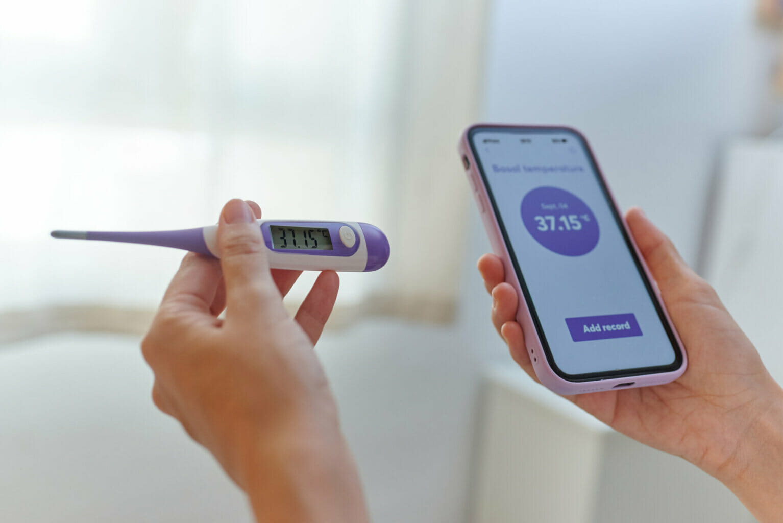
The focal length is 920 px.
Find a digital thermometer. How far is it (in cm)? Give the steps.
Position in the image: (277, 243)
Edge pixels: (52, 232), (390, 248)
Size in the image = √((390 - 52)² + (248 - 232)²) = 338 px
True size ≈ 14.2 cm
Depth = focal length × true size / size in the image = 920 × 14.2 / 338 = 38.7 cm
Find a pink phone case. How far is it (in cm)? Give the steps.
Position in the image: (523, 305)
Edge pixels: (464, 131), (614, 387)
Size in the image = √((614 - 464)² + (387 - 131)²) = 297 px
True size ≈ 14.1 cm
Depth = focal length × true size / size in the image = 920 × 14.1 / 297 = 43.7 cm
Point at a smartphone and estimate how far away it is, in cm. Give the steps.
Position in the image: (569, 260)
Edge pixels: (498, 126), (633, 387)
Size in the image = √((633 - 498)² + (387 - 126)²) = 294 px
True size ≈ 14.7 cm
Depth = focal length × true size / size in the image = 920 × 14.7 / 294 = 46.0 cm
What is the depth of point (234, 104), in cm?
55.1
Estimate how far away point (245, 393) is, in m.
0.32
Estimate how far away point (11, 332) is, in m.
0.51
